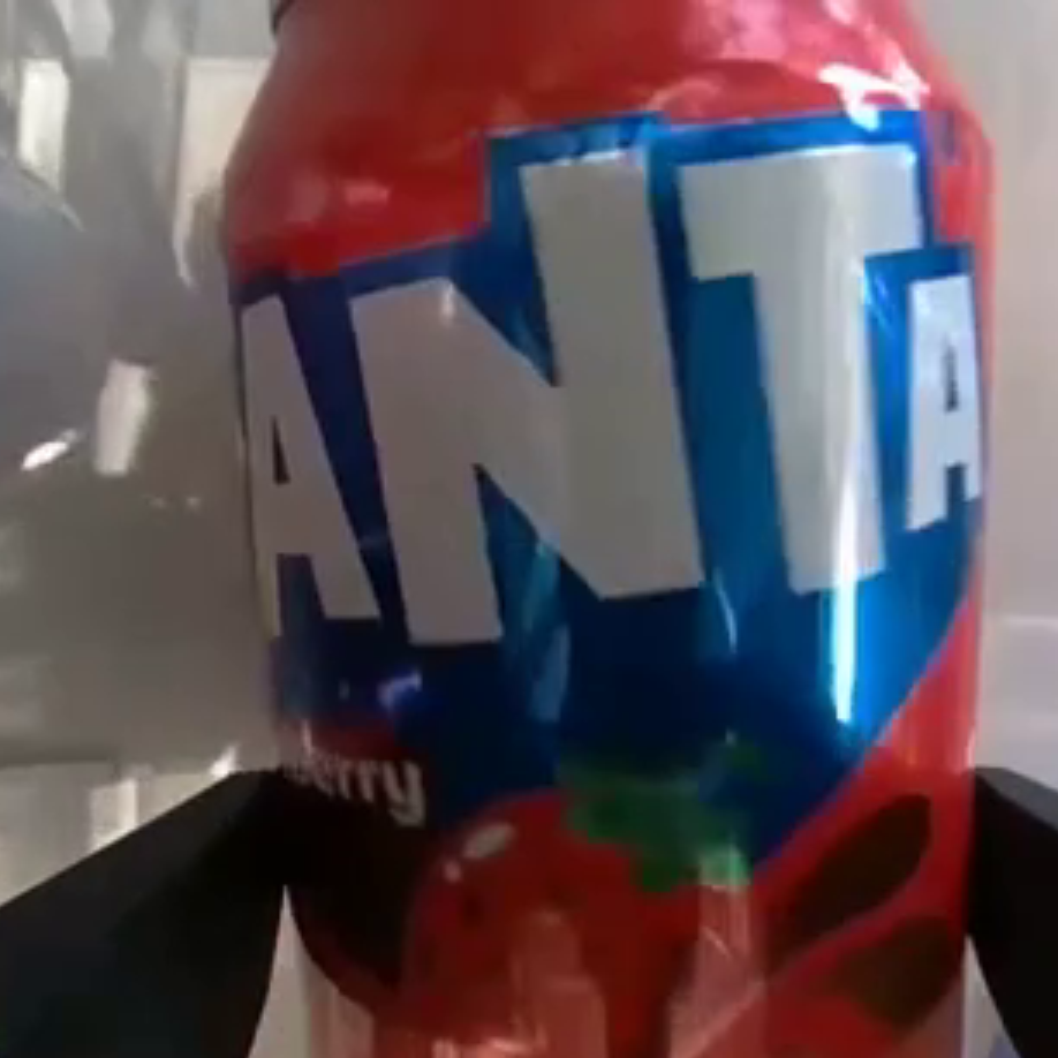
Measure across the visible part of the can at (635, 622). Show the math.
Real span ~ 5.4 cm
Opposite edges: (267, 622), (973, 622)
Span in pixels = 973 - 267 = 706 px
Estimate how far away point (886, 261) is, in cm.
7.5
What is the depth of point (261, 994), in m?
0.10
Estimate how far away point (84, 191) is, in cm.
12.1
